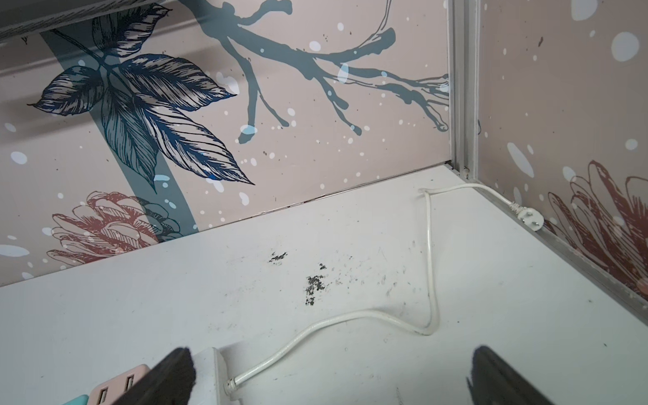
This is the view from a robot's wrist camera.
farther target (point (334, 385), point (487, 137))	point (487, 137)
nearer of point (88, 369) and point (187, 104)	point (88, 369)
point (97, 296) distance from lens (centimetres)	46.1
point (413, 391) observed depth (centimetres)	23.6
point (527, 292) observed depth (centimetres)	28.3
